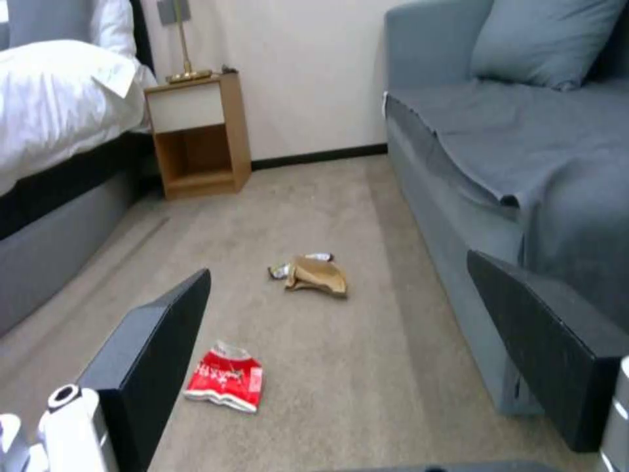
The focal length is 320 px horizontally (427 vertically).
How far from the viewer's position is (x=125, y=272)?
1129 mm

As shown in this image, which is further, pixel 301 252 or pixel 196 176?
pixel 196 176

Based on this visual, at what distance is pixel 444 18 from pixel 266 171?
1.109 m

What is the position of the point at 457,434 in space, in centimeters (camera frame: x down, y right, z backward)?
(24.7, 23.2, -51.8)

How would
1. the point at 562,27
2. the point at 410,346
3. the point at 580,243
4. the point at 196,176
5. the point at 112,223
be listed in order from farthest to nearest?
1. the point at 196,176
2. the point at 112,223
3. the point at 562,27
4. the point at 410,346
5. the point at 580,243

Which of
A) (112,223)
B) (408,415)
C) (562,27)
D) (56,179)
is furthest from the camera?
(112,223)

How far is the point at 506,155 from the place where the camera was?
0.543 m

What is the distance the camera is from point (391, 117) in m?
1.306

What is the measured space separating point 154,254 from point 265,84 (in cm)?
97.7

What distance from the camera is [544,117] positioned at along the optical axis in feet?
2.311

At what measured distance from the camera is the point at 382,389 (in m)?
0.607

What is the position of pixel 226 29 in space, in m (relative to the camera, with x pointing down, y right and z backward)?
(-0.831, -0.480, -1.759)

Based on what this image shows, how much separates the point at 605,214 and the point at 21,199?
1.387m

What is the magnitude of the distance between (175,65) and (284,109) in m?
0.642

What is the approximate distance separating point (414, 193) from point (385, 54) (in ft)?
3.080

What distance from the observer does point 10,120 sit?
3.013ft

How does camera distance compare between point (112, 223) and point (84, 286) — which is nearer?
point (84, 286)

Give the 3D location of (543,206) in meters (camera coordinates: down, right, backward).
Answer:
(-0.022, 0.266, -0.371)

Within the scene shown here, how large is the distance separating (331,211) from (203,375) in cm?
77.9

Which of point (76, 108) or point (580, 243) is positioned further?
point (76, 108)

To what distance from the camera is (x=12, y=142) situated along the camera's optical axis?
0.911 metres

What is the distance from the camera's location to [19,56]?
3.480 ft

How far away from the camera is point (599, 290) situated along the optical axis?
0.367 meters
